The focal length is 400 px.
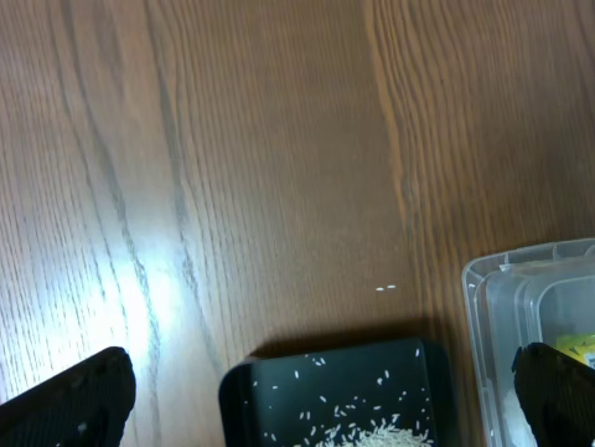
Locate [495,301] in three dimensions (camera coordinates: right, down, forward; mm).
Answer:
(179, 70, 352)

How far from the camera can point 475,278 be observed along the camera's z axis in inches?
14.11

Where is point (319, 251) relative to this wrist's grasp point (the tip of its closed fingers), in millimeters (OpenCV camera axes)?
(15, -9, 268)

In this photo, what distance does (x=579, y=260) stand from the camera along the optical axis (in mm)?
353

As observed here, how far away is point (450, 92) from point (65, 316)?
1.316ft

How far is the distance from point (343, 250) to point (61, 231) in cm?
25.2

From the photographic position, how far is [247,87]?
1.198 feet

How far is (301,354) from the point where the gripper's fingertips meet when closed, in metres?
0.277

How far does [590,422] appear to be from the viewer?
67 mm

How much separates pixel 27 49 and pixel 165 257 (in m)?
0.222

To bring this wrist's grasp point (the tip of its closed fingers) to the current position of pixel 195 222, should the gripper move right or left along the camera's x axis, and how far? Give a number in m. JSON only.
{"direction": "left", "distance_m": 0.095}

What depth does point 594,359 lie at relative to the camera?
0.319 metres

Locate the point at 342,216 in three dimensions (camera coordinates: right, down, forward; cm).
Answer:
(4.1, -0.6, 36.3)

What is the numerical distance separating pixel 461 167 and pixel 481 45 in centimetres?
11.5

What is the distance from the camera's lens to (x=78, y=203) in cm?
36.7

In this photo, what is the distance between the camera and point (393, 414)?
0.358 meters

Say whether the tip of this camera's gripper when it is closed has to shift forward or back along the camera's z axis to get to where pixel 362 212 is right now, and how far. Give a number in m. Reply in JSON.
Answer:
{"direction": "forward", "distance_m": 0.267}

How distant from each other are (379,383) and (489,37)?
1.092ft

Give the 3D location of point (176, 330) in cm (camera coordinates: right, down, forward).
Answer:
(-10.7, 9.6, 36.4)

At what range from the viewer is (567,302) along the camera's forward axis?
1.150 feet

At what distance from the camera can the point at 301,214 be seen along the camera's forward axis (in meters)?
0.363

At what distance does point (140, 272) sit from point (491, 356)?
32.5 centimetres
